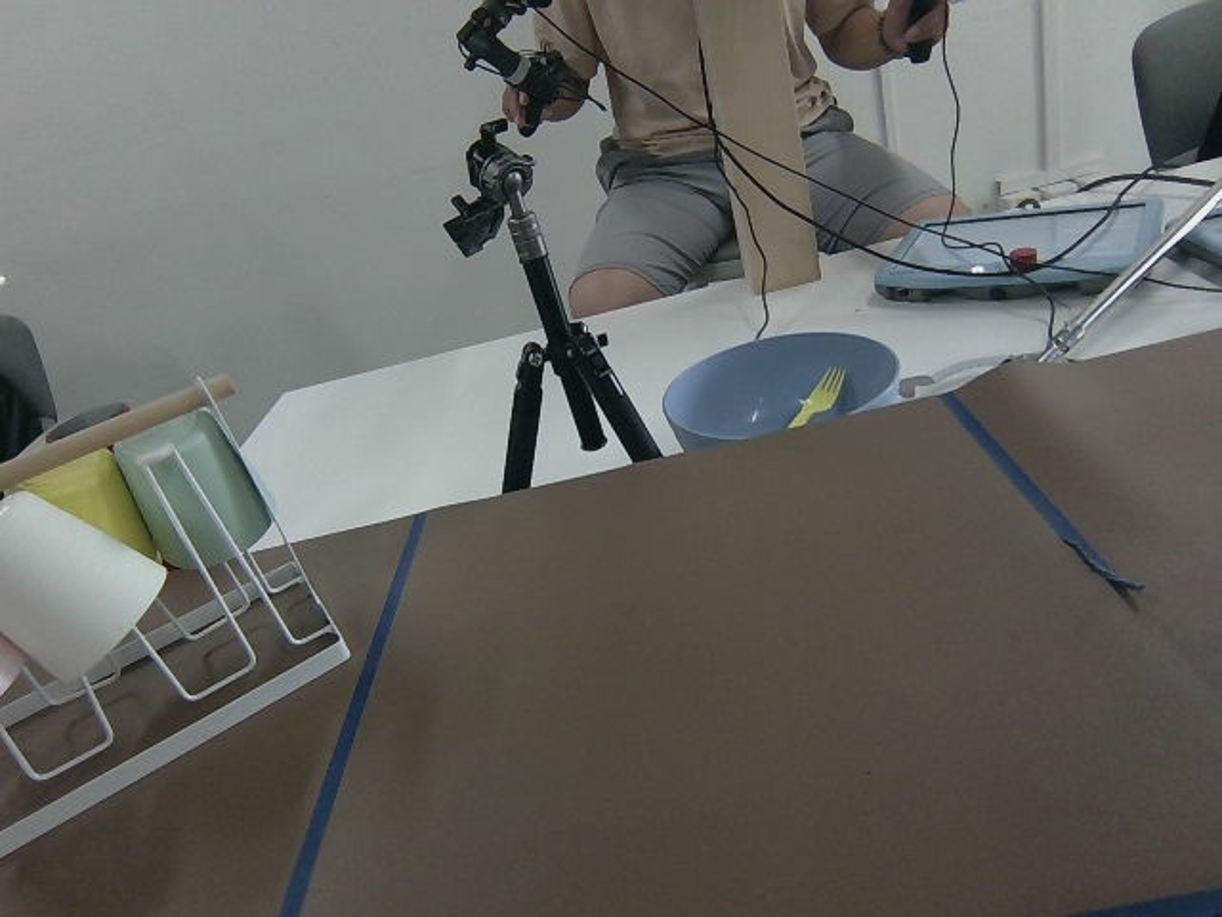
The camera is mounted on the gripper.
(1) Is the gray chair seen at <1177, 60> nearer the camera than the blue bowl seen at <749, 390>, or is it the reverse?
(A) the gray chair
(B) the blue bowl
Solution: (B) the blue bowl
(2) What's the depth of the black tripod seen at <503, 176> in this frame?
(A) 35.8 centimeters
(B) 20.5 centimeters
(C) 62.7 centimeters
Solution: (C) 62.7 centimeters
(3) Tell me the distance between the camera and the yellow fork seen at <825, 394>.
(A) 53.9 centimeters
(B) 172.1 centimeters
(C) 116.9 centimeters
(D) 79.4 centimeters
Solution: (D) 79.4 centimeters
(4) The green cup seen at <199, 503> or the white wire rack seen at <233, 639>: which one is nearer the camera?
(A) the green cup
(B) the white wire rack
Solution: (A) the green cup
